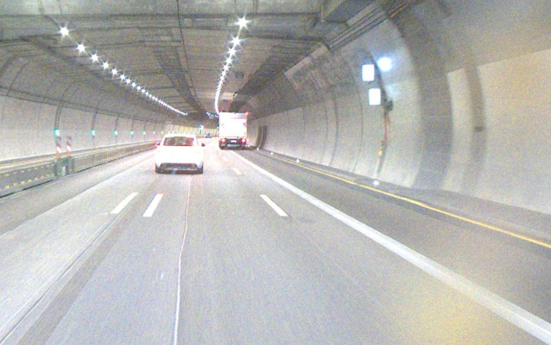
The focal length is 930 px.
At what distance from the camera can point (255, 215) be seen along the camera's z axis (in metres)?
17.6

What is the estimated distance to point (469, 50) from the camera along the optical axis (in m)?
22.4

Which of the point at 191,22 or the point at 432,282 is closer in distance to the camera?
the point at 432,282

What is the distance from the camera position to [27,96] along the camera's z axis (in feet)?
160

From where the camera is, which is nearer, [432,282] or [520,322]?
[520,322]

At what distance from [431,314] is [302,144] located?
1855 inches

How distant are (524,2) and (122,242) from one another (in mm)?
9556

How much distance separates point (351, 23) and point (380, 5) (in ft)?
14.7

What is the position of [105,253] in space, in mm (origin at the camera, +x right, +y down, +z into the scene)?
(-2163, 990, 11753)

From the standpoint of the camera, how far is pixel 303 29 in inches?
1391

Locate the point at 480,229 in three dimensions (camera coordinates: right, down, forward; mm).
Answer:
(3419, 895, 15828)

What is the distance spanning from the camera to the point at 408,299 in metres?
8.86

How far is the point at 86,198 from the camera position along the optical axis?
2165cm

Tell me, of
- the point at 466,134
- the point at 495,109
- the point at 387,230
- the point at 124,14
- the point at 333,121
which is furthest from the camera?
the point at 333,121

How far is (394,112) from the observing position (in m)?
30.1

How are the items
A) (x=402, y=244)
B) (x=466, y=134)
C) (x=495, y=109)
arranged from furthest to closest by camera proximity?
(x=466, y=134) → (x=495, y=109) → (x=402, y=244)

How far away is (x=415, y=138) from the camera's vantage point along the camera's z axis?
2699cm

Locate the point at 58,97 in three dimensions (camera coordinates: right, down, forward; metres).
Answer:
(-13.98, -4.60, 59.08)

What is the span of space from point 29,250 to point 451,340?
6.53 meters

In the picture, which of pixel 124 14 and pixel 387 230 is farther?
pixel 124 14

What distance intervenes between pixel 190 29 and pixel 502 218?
20429mm

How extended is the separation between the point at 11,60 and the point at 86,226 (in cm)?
2777

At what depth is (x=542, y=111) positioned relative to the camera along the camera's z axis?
18835mm
